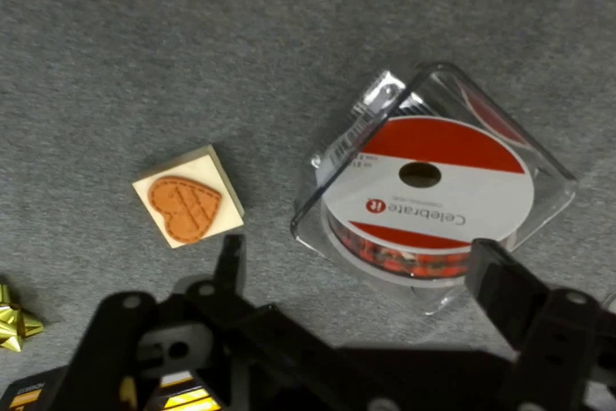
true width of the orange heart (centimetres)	4.1
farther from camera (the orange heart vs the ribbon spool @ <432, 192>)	orange heart
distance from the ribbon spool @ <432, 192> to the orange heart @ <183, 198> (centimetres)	14.1
